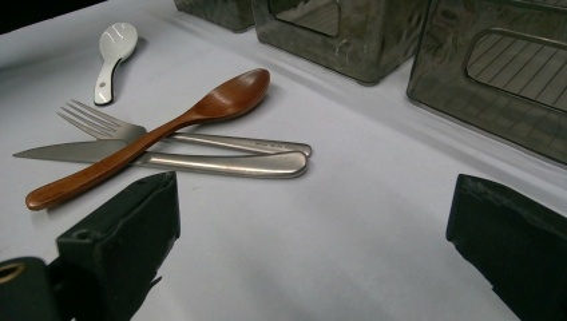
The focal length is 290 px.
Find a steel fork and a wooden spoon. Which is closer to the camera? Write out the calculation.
Steel fork: at (100, 121), depth ≈ 23.8 cm
Wooden spoon: at (167, 126), depth ≈ 20.7 cm
Comparison: 20.7 < 23.8
Closer to the camera: wooden spoon
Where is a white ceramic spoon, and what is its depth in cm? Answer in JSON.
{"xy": [112, 46], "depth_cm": 31.8}
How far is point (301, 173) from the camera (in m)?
0.179
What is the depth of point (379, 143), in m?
0.190
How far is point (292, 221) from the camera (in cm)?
15.9
